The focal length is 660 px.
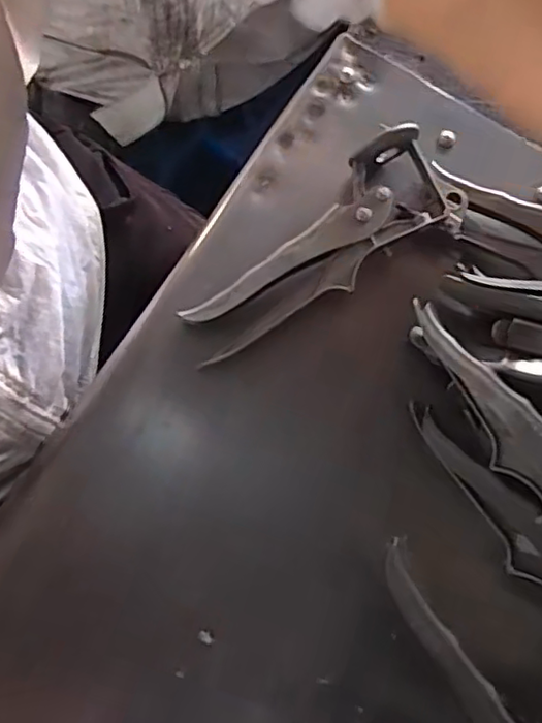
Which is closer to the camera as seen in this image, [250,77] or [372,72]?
[372,72]

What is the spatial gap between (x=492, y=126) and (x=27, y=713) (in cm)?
41.3

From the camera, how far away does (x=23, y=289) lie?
13.42 inches

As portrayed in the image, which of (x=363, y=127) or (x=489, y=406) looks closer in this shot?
(x=489, y=406)

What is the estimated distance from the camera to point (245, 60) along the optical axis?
40.96 inches

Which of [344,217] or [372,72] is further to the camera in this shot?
[372,72]

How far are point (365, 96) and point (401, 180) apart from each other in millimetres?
61

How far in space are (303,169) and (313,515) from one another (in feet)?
0.653

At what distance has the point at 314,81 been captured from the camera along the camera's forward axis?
0.395m

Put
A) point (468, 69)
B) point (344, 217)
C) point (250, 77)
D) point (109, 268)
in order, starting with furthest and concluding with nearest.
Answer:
point (250, 77) > point (109, 268) > point (344, 217) > point (468, 69)

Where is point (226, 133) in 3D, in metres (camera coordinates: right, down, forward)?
(-0.078, -0.406, 1.125)

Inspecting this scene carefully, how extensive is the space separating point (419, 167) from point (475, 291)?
82 millimetres

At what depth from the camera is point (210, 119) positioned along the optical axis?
1108 millimetres

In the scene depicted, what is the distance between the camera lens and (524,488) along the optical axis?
1.083 ft

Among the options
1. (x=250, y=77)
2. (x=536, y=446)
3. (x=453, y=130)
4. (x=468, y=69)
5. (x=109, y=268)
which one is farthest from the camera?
(x=250, y=77)

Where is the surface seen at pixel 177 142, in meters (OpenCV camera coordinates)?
(-0.164, -0.388, 1.121)

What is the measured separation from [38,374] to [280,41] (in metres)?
0.865

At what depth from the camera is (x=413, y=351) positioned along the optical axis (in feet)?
1.202

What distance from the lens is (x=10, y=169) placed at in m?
0.246

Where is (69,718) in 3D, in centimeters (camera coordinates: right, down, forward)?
(-9.9, 17.3, 36.3)

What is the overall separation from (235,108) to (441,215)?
2.778 feet

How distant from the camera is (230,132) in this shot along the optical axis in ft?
3.690

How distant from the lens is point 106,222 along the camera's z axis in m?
0.450
